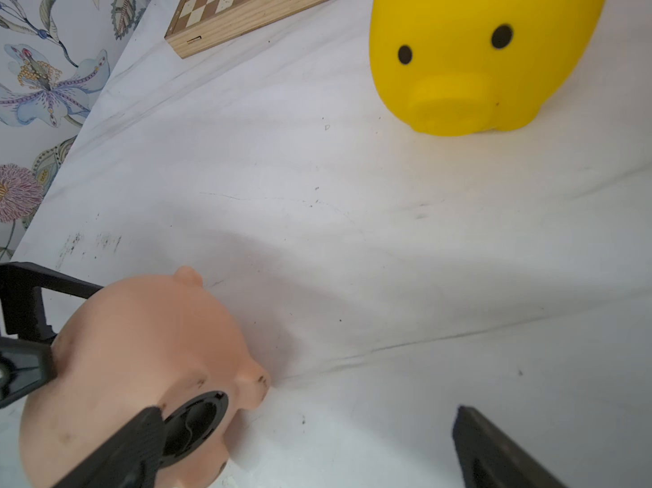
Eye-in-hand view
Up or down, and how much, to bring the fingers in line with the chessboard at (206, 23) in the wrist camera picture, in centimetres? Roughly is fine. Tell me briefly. Offset is 16 cm up.
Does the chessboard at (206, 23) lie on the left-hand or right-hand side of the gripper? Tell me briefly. Left, as far as I can tell.
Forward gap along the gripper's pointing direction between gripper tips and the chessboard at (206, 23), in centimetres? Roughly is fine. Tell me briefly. Approximately 36 cm.
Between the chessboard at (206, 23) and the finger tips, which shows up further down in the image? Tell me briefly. The finger tips are further down in the image.
